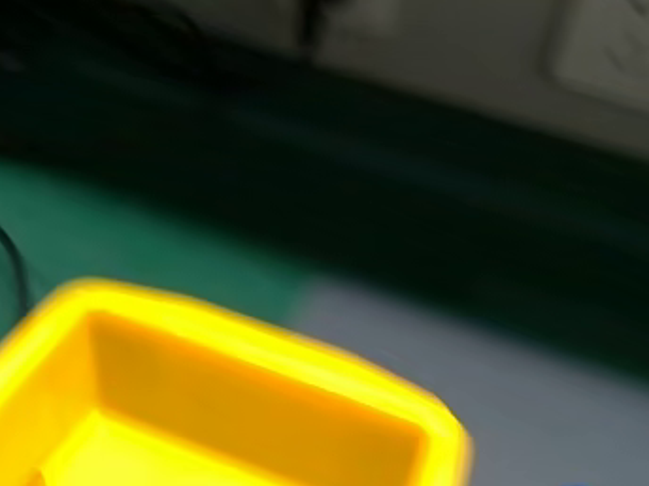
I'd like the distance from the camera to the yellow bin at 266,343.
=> 22.8 centimetres
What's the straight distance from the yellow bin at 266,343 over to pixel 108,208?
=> 19.0 centimetres
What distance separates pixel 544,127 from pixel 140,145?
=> 28.9 centimetres
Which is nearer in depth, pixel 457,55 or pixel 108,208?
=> pixel 108,208
